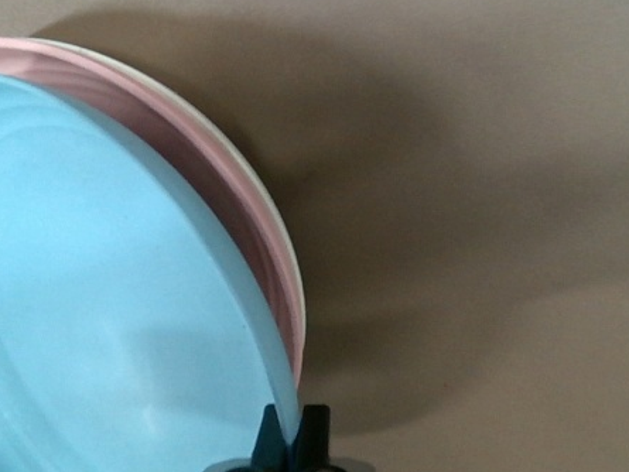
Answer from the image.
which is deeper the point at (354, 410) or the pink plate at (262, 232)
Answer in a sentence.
The point at (354, 410) is further away.
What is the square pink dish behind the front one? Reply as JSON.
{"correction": "The pink dish is not square; it has a curved, rounded rim."}
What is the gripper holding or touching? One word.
Plate
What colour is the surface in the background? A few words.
Brownish tan
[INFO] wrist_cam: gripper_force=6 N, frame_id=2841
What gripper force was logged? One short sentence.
The logged gripper force was 6 N.
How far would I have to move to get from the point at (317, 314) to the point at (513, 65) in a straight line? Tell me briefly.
Estimated: 12.1 cm.
